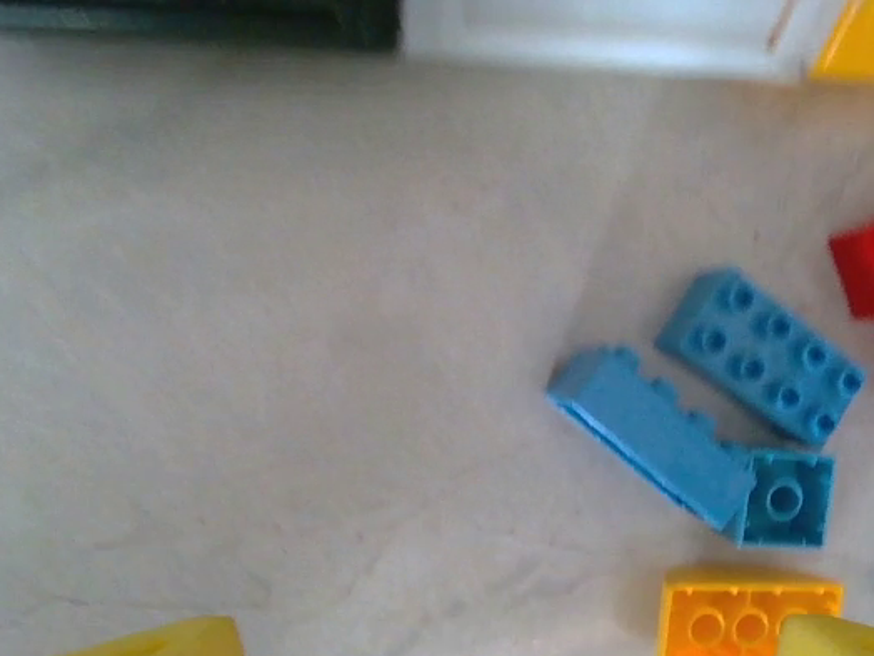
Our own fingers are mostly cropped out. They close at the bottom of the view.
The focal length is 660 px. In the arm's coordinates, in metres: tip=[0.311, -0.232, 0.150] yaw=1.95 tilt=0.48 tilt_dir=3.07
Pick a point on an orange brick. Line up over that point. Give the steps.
Orange brick: at (731, 621)
Going straight down, the gripper lands at: (423, 501)
Gap right in the image ≈ 0.099 m
Gap up in the image ≈ -0.041 m
Image right, in the arm's axes = (cos(yaw), sin(yaw)) = (cos(1.95), sin(1.95)) = (-0.370, 0.929)
Image up, in the arm's axes = (-sin(yaw), cos(yaw)) = (-0.929, -0.370)
Move = gap right × image right + gap up × image up = 0.099 × (-0.370, 0.929) + (-0.041) × (-0.929, -0.370) = (0.001, 0.107) m
Goal = tip + move = (0.311, -0.232) + (0.001, 0.107) = (0.312, -0.125) m
Distance to move = √(0.001² + 0.107²) = 0.107 m
Lined up to begin with (within 0.02 m)? 0.107 ≥ 0.02, so no
